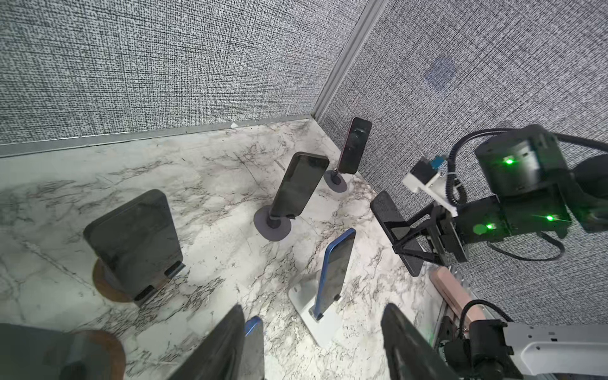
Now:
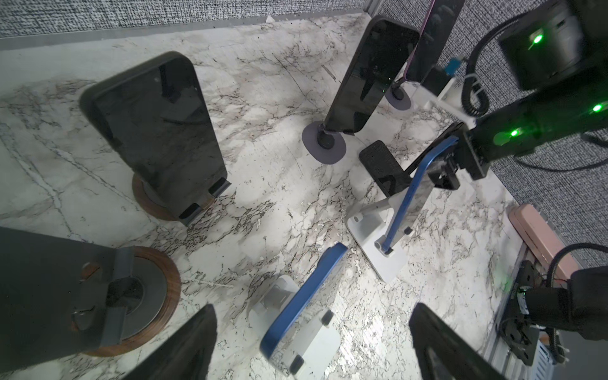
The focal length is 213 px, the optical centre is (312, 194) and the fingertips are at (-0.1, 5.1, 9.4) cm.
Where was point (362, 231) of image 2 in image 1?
[301, 300]
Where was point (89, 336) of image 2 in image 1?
out of view
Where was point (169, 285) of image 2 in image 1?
[113, 367]
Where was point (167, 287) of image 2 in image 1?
[112, 369]
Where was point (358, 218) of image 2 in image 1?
[297, 288]
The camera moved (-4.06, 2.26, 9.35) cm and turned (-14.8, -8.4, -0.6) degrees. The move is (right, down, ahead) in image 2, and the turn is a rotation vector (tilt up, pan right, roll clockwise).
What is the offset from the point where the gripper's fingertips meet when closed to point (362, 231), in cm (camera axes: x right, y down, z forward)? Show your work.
Match in image 1: (301, 300)
Lens distortion: small
With the camera's turn undone = (301, 300) rotated by (14.8, 8.4, 0.6) degrees = (331, 238)
Disparity in x = 331 - 362 = -31 px
Pixels from centre = 331 - 312 = 19 px
Depth = (focal length * move right - pixels from centre * move ahead) / disparity = (213 * (-4.06) - 19 * 9.35) / (-31) = (-864.78 - 177.65) / (-31) = -1042.43 / (-31) = 33.6 cm
Right of the camera ~ 7.9 cm
Down from the camera ~ 5.3 cm
Offset = (right, down, depth) - fingertips = (7.9, 5.3, 33.6) - (-0.1, 5.1, 9.4) = (8.0, 0.2, 24.2) cm
Between the fingers? no
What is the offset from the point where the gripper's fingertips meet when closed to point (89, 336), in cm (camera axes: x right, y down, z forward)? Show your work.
Match in image 1: out of view, so can't triangulate
Depth ~ 14.9 cm
Right of the camera ~ -15.8 cm
Down from the camera ~ 9.3 cm
Offset = (right, down, depth) - fingertips = (-15.8, 9.3, 14.9) - (-0.1, 5.1, 9.4) = (-15.7, 4.2, 5.5) cm
Between the fingers? no
